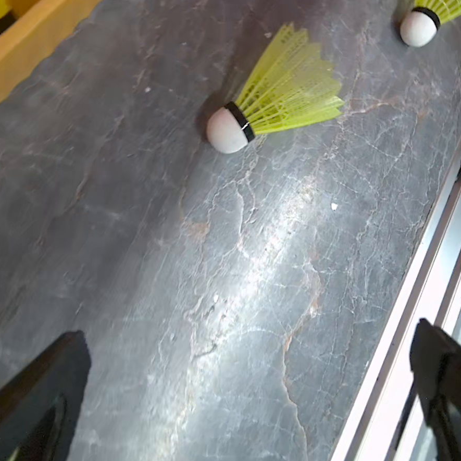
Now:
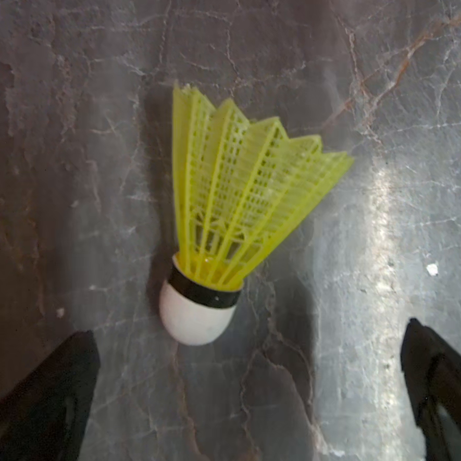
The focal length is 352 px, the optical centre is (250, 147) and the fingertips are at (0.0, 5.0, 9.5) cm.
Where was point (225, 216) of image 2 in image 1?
[279, 92]
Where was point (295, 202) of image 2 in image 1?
[312, 109]
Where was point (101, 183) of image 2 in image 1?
[202, 44]
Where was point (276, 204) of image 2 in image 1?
[305, 102]
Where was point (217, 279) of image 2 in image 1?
[253, 121]
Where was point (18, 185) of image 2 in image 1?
[159, 11]
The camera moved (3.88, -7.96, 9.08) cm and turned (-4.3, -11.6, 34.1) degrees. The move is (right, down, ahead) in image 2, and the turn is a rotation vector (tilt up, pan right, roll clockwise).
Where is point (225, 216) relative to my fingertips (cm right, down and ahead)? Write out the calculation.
Same point in image 1: (279, 92)
Lens distortion: small
With the camera's turn undone = (279, 92) rotated by (4.3, 11.6, -34.1) degrees = (304, 36)
Parallax in y = 36 - 216 = -180 px
Pixels from centre = 36 - 147 = -111 px
Depth = (focal length · move down - pixels from centre · move ahead) / parallax = (352 · (-7.96) - (-111) · 9.08) / (-180) = (-2801.92 - (-1007.88)) / (-180) = -1794.04 / (-180) = 10.0 cm
Right of the camera = (x - centre x) · depth / focal length = (225 - 250) · 10.0 / 352 = -0.7 cm
Down from the camera = (y - centre y) · depth / focal length = (216 - 147) · 10.0 / 352 = 2.0 cm
Offset = (right, down, depth) - fingertips = (-0.7, 2.0, 10.0) - (0.0, 5.0, 9.5) = (-0.7, -3.0, 0.5) cm
Between the fingers? no
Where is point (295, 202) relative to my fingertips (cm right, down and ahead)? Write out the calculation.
Same point in image 1: (312, 109)
Lens distortion: small
With the camera's turn undone = (312, 109) rotated by (4.3, 11.6, -34.1) degrees = (343, 29)
Parallax in y = 29 - 202 = -173 px
Pixels from centre = 29 - 147 = -118 px
Depth = (focal length · move down - pixels from centre · move ahead) / parallax = (352 · (-7.96) - (-118) · 9.08) / (-173) = (-2801.92 - (-1071.44)) / (-173) = -1730.48 / (-173) = 10.0 cm
Right of the camera = (x - centre x) · depth / focal length = (295 - 250) · 10.0 / 352 = 1.3 cm
Down from the camera = (y - centre y) · depth / focal length = (202 - 147) · 10.0 / 352 = 1.6 cm
Offset = (right, down, depth) - fingertips = (1.3, 1.6, 10.0) - (0.0, 5.0, 9.5) = (1.3, -3.4, 0.5) cm
Between the fingers? no
